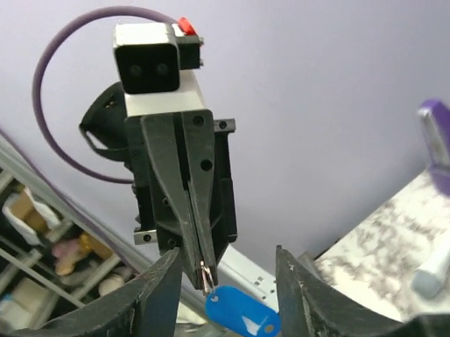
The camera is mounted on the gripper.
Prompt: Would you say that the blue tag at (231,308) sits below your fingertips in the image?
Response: Yes.

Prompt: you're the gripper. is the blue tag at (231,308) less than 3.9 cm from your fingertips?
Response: No.

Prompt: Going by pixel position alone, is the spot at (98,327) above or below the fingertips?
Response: Below.

